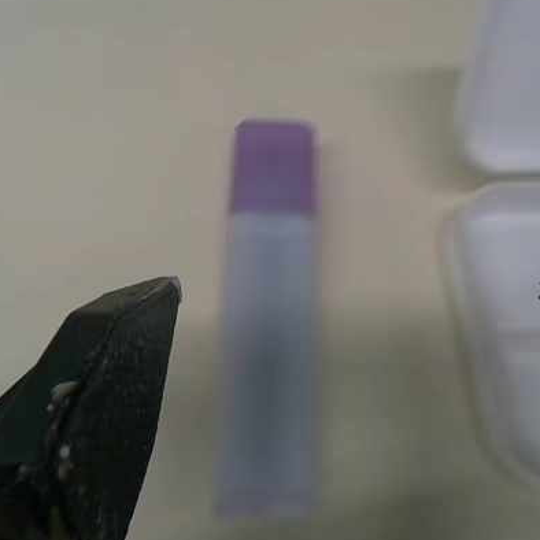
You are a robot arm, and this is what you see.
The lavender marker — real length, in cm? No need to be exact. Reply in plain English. 12 cm end to end.
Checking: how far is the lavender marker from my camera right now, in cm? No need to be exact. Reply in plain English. About 16 cm from the camera.
